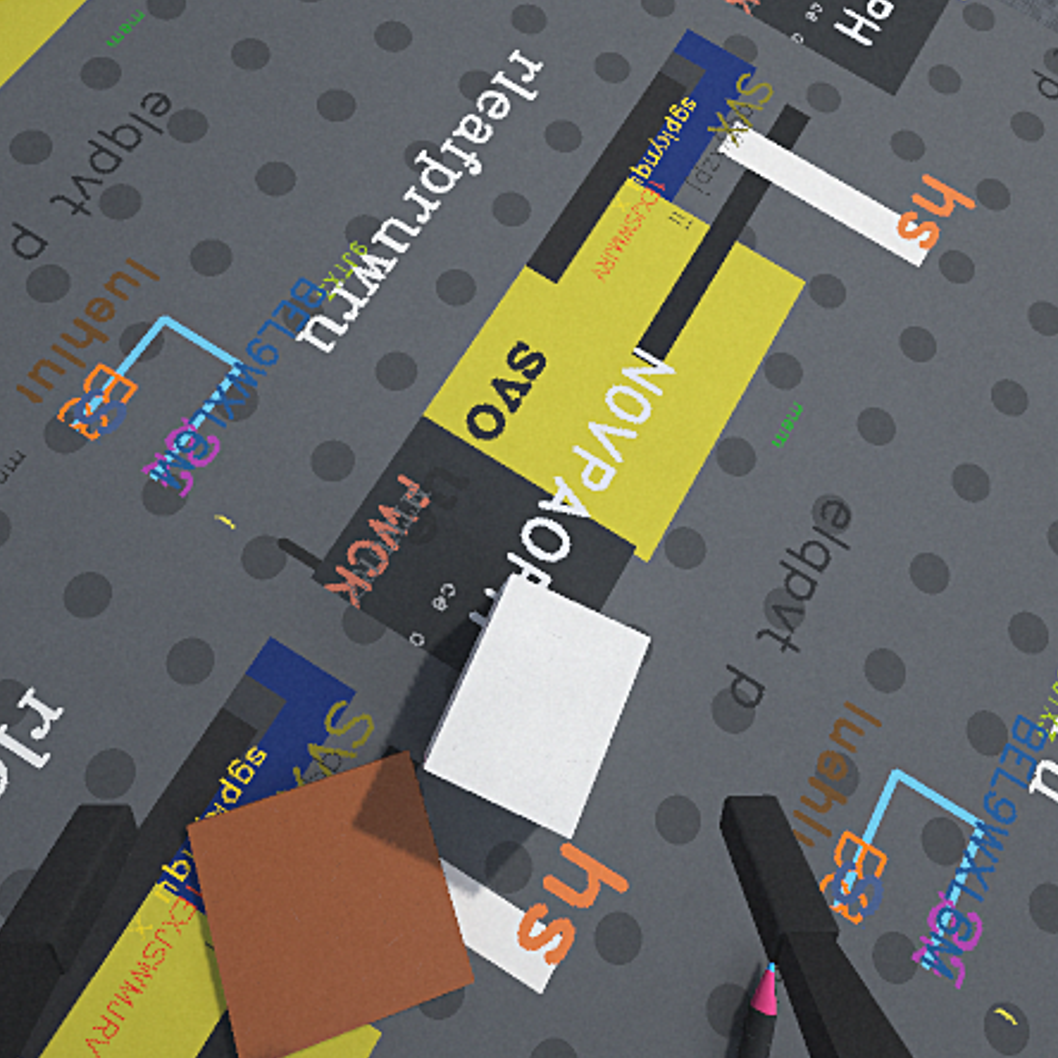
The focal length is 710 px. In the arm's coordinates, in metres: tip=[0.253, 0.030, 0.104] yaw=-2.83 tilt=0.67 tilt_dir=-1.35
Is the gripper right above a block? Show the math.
Block: at (537, 704)
Going straight down, the gripper lands at: (428, 742)
Gap right in the image ≈ 0.034 m
Gap up in the image ≈ 0.014 m
Image right, in the arm's axes = (cos(yaw), sin(yaw)) = (cos(-2.83), sin(-2.83)) = (-0.952, -0.307)
Image up, in the arm's axes = (-sin(yaw), cos(yaw)) = (0.307, -0.952)
Move = gap right · image right + gap up · image up = 0.034 · (-0.952, -0.307) + 0.014 · (0.307, -0.952) = (-0.028, -0.024) m
New position = tip + move = (0.253, 0.030) + (-0.028, -0.024) = (0.225, 0.006) m
Distance to move = √((-0.028)² + (-0.024)²) = 0.037 m
Lined up (within 0.02 m)? 0.037 ≥ 0.02, so no
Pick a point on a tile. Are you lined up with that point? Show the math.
Tile: at (327, 909)
Going straight down, the gripper lands at: (428, 742)
Gap right in the image ≈ -0.032 m
Gap up in the image ≈ -0.052 m
Image right, in the arm's axes = (cos(yaw), sin(yaw)) = (cos(-2.83), sin(-2.83)) = (-0.952, -0.307)
Image up, in the arm's axes = (-sin(yaw), cos(yaw)) = (0.307, -0.952)
Move = gap right · image right + gap up · image up = -0.032 · (-0.952, -0.307) + (-0.052) · (0.307, -0.952) = (0.014, 0.059) m
New position = tip + move = (0.253, 0.030) + (0.014, 0.059) = (0.267, 0.089) m
Distance to move = √(0.014² + 0.059²) = 0.061 m
Lined up (within 0.02 m)? 0.061 ≥ 0.02, so no
